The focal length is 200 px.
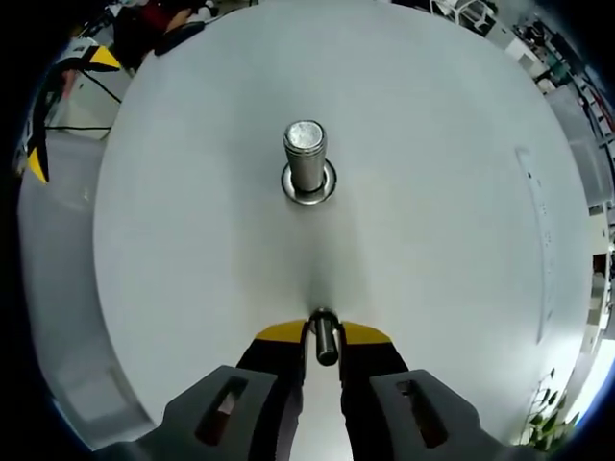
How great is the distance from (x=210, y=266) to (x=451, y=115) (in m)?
0.274

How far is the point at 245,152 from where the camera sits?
14.8 cm

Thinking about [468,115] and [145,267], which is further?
[468,115]

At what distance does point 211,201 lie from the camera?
143 mm

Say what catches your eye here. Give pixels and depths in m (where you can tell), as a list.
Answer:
- large bolt (307, 157): 0.084 m
- metal ring (331, 181)
- small bolt (325, 349): 0.081 m

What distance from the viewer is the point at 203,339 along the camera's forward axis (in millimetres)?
130

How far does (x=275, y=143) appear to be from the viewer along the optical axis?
0.149 metres

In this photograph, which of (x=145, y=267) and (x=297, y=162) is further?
(x=145, y=267)

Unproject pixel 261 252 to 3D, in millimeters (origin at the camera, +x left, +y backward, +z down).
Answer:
(37, -139, 12)

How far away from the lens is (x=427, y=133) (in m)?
0.152

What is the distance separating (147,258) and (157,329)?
6.6 cm

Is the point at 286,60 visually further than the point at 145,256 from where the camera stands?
Yes

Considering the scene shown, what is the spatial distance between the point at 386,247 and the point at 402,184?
0.051 meters

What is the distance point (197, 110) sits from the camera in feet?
0.506

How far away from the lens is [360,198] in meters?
0.144

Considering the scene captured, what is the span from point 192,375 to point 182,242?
0.121 meters

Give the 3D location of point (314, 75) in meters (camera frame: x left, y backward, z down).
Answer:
(0.000, -0.159, -0.160)

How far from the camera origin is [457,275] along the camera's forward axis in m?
0.138
